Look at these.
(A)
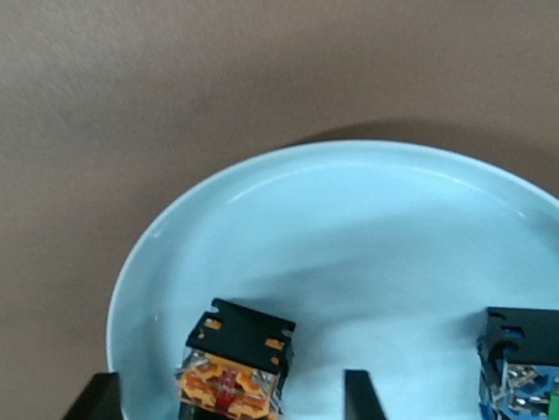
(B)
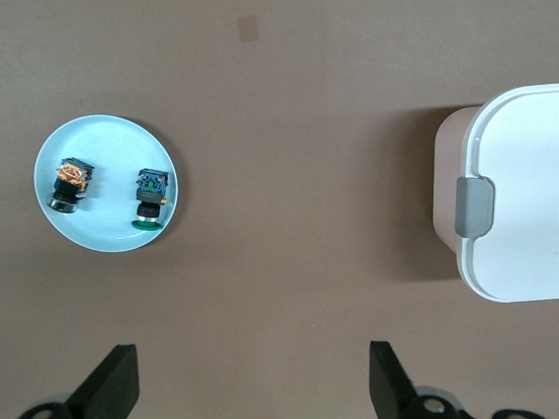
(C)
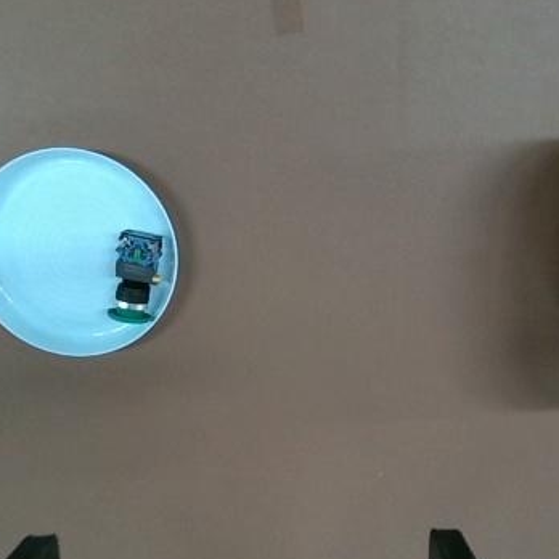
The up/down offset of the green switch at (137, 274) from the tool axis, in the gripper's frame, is 6 cm up.
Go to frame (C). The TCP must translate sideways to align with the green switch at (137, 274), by 12 cm to the left.
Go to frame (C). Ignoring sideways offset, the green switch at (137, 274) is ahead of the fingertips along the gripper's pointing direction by 38 cm.
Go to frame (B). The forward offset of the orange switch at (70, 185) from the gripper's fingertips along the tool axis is 34 cm.
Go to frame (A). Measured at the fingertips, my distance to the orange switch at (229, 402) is 2 cm.
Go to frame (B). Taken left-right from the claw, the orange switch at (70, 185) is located 26 cm to the left.
